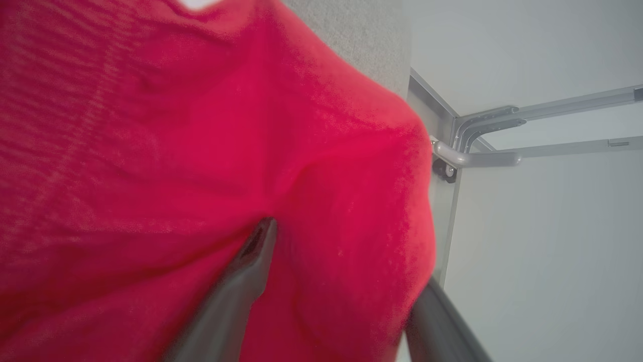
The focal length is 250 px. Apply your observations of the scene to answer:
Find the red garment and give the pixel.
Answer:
[150, 151]

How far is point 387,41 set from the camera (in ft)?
0.608
